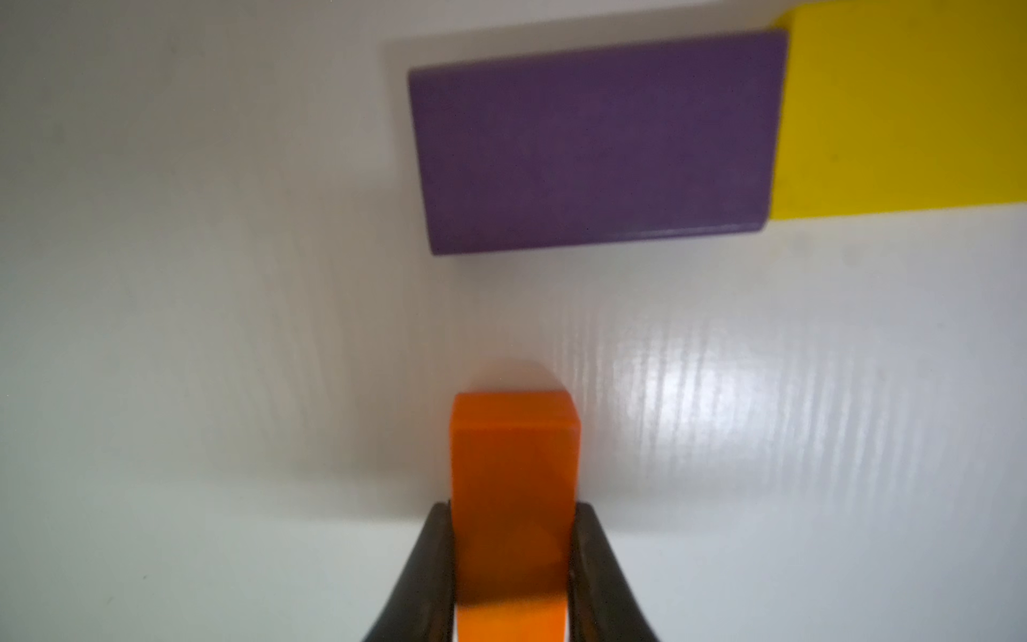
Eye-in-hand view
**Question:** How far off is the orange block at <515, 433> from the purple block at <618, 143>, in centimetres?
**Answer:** Around 5.3 cm.

